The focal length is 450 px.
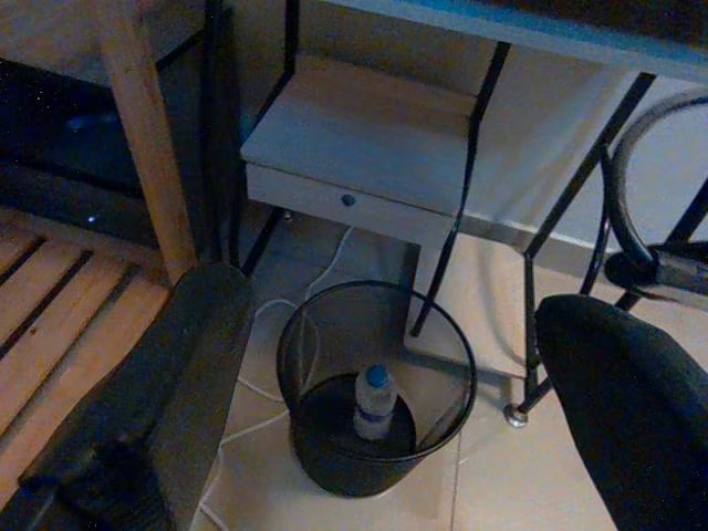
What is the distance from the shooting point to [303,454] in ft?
2.19

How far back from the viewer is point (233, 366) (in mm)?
87

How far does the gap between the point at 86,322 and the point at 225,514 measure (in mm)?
363

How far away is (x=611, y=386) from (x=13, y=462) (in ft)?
2.29

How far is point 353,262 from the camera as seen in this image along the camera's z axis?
3.179 ft

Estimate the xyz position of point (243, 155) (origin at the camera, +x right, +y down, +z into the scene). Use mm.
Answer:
(-162, -159, 635)

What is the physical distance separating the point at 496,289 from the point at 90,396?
911 millimetres

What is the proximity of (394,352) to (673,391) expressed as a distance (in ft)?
2.43

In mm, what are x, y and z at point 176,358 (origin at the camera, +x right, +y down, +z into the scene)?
(-26, 13, 65)

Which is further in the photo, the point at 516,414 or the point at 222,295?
the point at 516,414

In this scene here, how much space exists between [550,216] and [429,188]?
1.099 feet

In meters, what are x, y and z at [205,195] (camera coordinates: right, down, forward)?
(-0.210, -0.100, 0.616)

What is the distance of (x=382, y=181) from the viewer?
642 mm

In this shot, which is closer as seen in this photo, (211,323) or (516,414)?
(211,323)

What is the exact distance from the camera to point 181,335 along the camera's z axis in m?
0.07

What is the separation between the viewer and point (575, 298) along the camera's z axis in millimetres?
96

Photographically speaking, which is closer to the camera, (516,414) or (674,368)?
(674,368)

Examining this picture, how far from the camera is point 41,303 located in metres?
0.70

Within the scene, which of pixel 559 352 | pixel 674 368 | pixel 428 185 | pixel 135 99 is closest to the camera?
pixel 674 368

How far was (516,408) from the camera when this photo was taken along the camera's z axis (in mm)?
816

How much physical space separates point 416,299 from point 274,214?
433mm

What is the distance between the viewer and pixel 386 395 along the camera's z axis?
668 mm

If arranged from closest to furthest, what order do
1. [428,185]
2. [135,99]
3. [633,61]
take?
[633,61] → [135,99] → [428,185]
